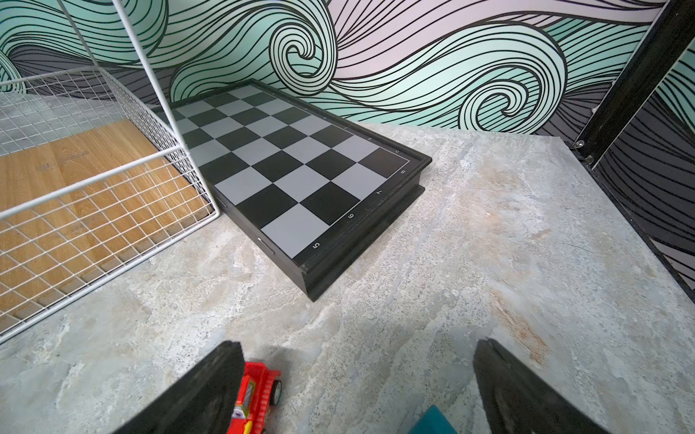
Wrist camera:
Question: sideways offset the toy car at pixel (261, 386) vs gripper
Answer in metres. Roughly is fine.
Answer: With respect to the gripper tips, the lateral displacement of the toy car at pixel (261, 386) is 0.05m to the left.

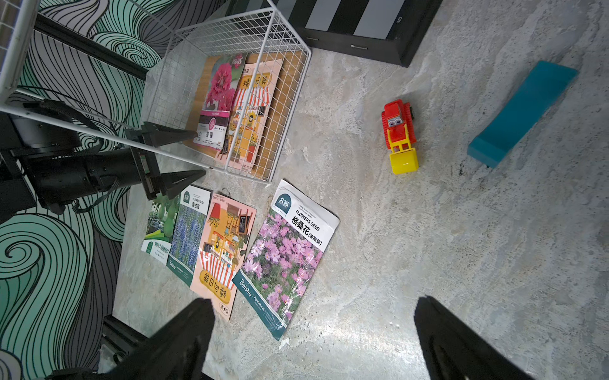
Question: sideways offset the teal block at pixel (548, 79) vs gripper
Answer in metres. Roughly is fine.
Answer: With respect to the gripper tips, the lateral displacement of the teal block at pixel (548, 79) is 0.19m to the right.

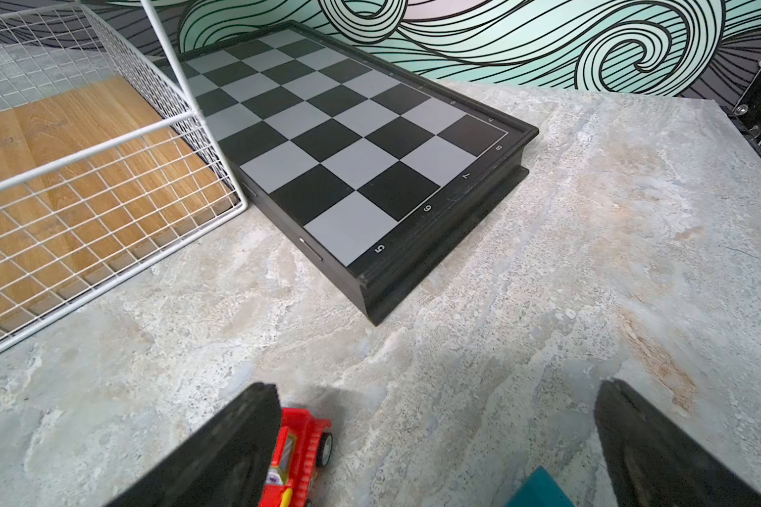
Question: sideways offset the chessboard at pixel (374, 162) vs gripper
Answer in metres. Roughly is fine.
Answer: With respect to the gripper tips, the lateral displacement of the chessboard at pixel (374, 162) is 0.04m to the left.

